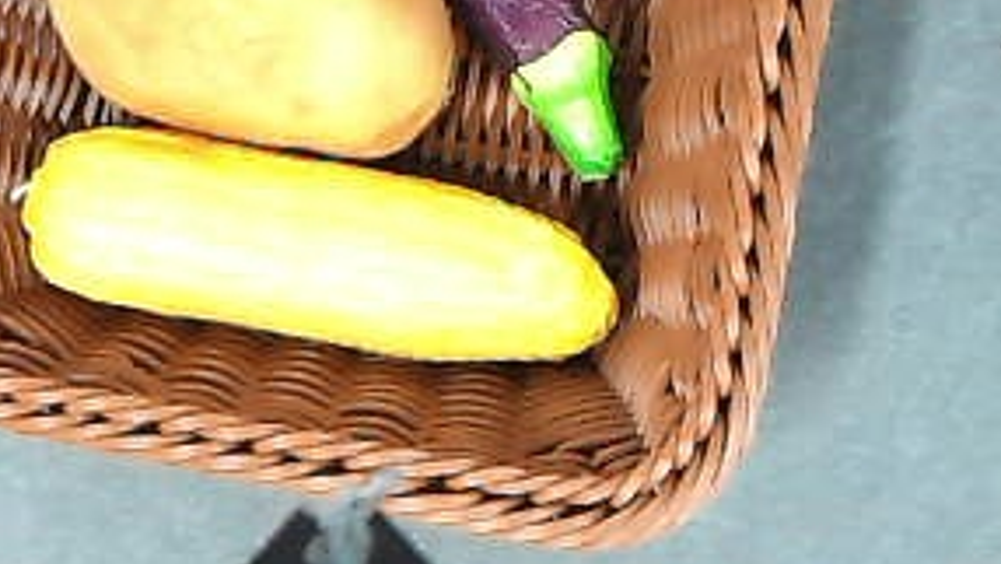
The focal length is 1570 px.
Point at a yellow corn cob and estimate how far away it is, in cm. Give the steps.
Pixel: (145, 218)
Opposite edges: (26, 196), (614, 305)
Apparent span = √((614 - 26)² + (305 - 196)²) = 598 px
Physical span ≈ 13.0 cm
Distance from the camera = focal length · physical span / apparent span = 1570 · 13.0 / 598 = 34.1 cm
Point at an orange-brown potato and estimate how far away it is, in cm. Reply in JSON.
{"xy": [232, 8], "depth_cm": 31.9}
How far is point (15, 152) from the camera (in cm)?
36.6
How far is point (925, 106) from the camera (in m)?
0.361
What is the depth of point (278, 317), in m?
0.339
